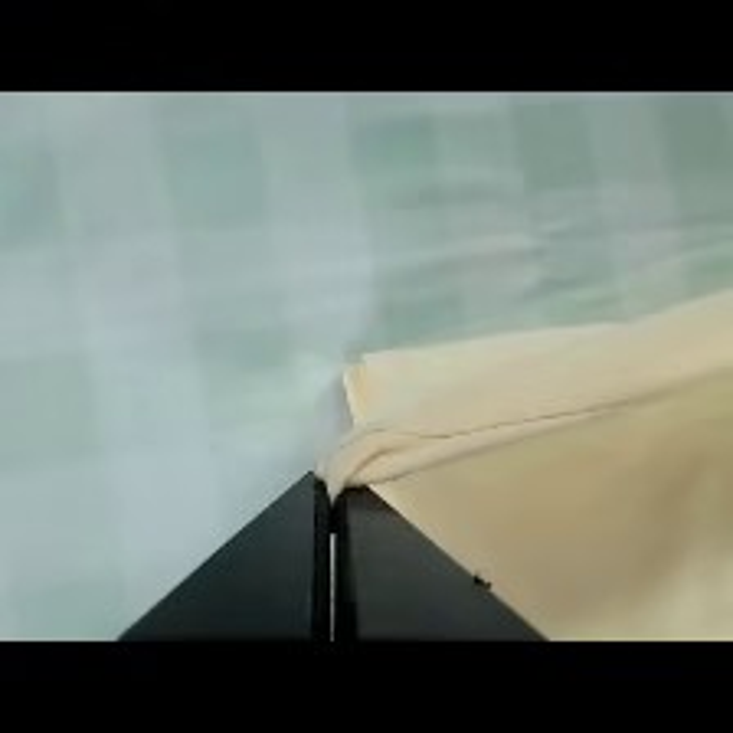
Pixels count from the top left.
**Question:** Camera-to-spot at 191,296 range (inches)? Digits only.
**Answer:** 11.9

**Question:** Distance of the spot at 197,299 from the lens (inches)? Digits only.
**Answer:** 12.0

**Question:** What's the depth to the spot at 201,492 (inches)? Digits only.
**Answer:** 11.8

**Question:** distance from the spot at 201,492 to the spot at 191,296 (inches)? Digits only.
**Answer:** 3.0

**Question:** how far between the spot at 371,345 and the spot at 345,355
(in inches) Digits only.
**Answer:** 0.5

